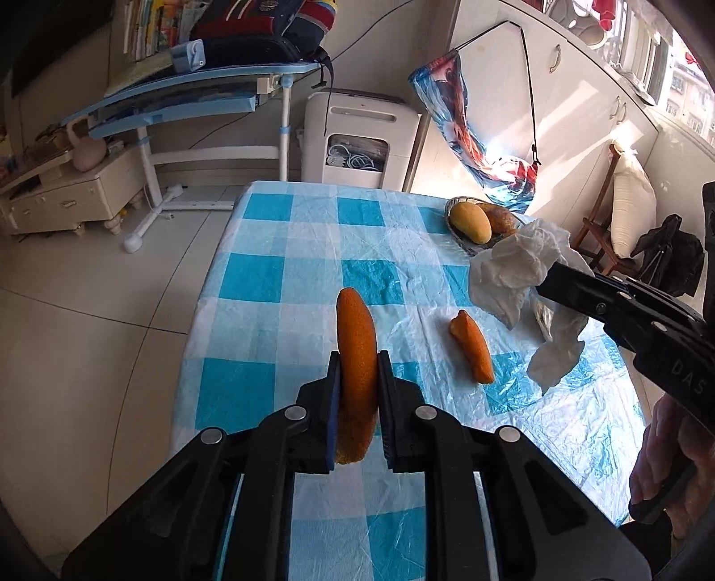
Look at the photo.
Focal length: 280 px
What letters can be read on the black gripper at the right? DAS
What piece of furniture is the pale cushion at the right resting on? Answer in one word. Chair
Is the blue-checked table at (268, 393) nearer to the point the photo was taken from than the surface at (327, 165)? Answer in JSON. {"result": true}
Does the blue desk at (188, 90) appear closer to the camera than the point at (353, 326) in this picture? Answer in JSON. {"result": false}
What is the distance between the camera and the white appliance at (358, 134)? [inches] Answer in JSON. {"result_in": 29.2}
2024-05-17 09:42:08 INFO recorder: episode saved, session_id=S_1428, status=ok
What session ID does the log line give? The session ID is S_1428.
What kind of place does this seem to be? It looks like a lived-in room in a home, with cabinets, a desk and a tiled floor.
